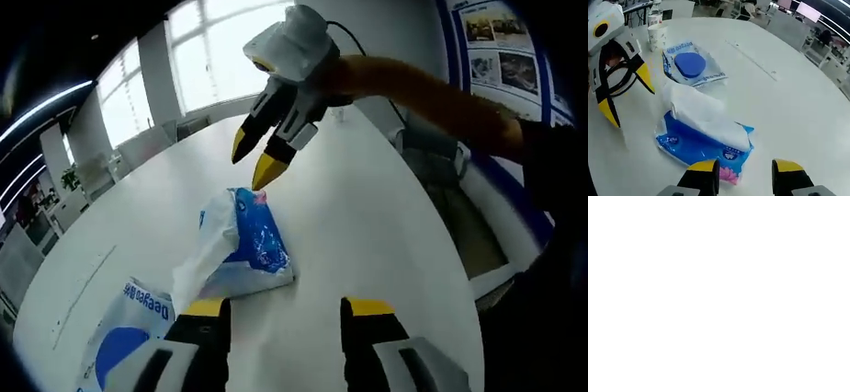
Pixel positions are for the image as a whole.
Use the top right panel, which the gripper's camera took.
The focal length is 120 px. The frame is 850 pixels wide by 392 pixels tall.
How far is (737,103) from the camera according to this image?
26.7 cm

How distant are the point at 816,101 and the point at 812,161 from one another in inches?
10.35

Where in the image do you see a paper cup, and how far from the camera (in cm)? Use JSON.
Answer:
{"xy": [656, 36], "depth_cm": 31.0}

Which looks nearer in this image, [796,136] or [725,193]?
[725,193]

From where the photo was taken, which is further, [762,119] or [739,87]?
[739,87]

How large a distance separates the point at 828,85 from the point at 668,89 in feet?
2.634

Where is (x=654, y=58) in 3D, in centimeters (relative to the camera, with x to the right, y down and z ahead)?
(-20.8, -12.4, 32.6)

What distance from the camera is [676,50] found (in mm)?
336

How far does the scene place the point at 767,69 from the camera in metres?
0.401

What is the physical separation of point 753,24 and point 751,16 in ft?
7.558

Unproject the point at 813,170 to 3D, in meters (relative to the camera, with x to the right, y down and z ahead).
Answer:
(0.204, 0.164, 0.173)

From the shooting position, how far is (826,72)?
6.845 ft

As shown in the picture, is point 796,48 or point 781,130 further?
point 796,48

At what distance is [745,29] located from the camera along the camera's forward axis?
70.7 centimetres

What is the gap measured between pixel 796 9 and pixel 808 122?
3.953 m

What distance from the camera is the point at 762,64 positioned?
16.50 inches

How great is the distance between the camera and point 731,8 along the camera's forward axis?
9.405 ft

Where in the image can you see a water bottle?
[654, 8]

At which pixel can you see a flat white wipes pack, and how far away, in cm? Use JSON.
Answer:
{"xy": [689, 65], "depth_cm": 29.8}

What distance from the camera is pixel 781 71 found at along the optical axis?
16.40 inches
